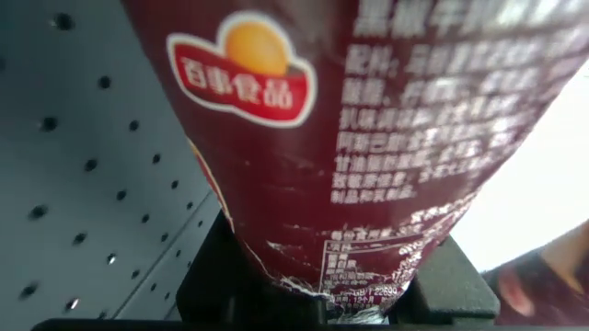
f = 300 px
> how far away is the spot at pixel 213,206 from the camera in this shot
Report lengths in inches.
8.7
